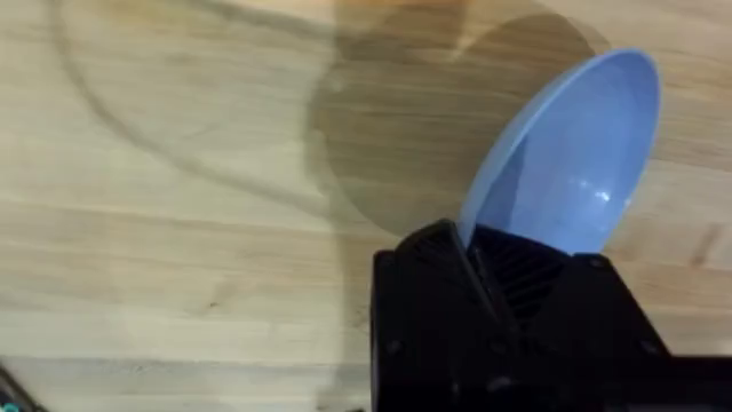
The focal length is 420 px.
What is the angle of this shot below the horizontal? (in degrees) Roughly 60°
